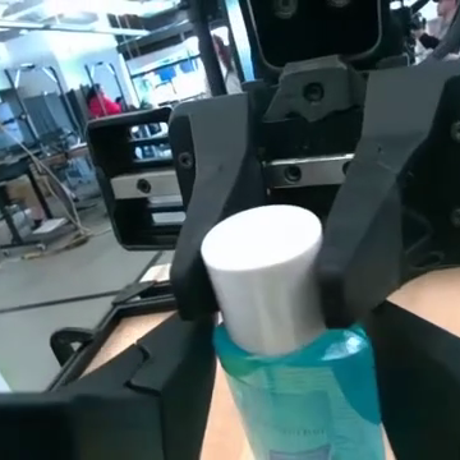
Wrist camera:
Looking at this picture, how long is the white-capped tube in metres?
0.029
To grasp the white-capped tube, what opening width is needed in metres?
0.018
